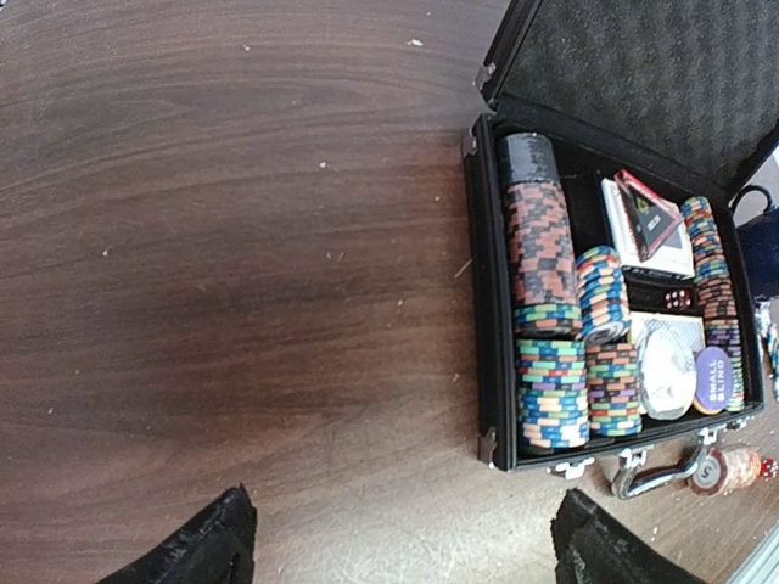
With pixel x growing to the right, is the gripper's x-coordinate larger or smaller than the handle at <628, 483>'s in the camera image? smaller
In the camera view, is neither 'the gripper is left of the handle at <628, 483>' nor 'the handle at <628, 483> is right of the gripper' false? yes
